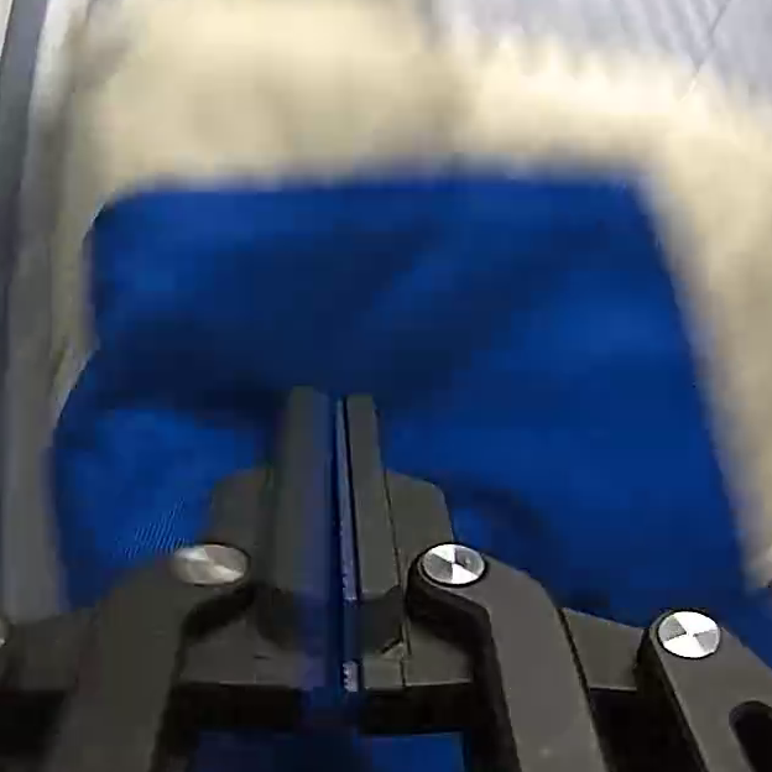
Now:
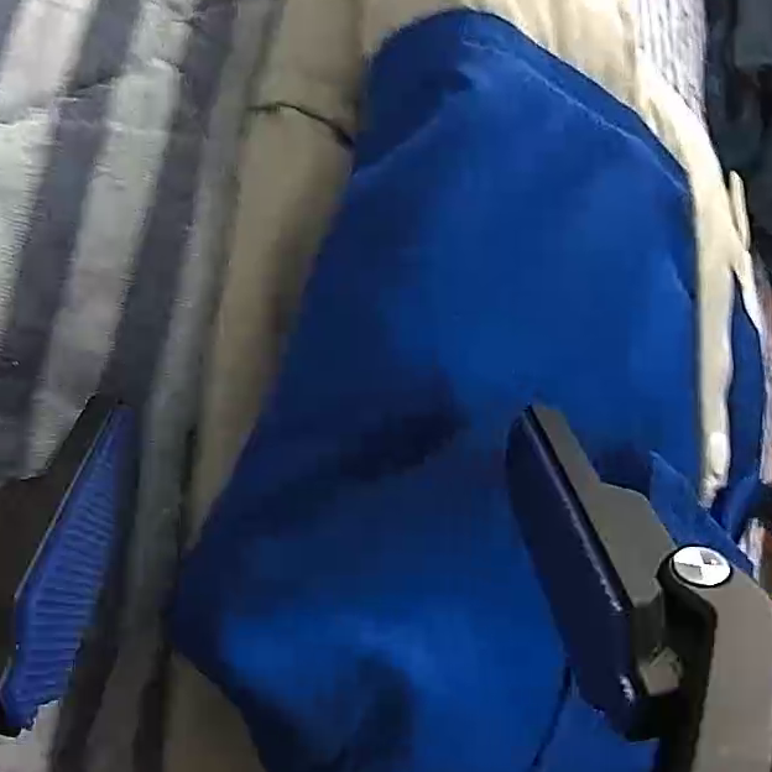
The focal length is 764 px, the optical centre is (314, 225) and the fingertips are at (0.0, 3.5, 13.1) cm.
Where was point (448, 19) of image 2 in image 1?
[105, 216]
